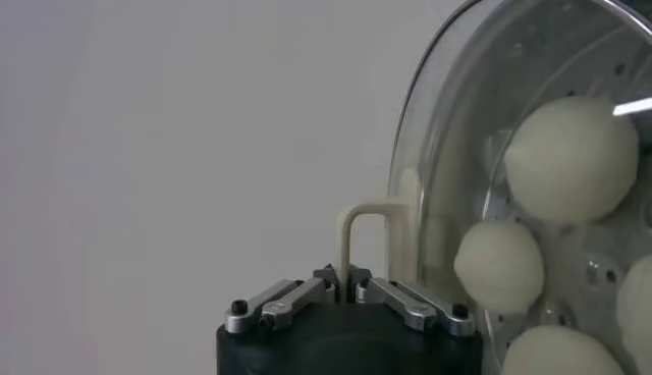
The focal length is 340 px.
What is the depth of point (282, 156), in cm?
49.9
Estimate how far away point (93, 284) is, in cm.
48.6
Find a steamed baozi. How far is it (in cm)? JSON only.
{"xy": [568, 158], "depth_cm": 17.6}
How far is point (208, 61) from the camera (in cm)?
47.3
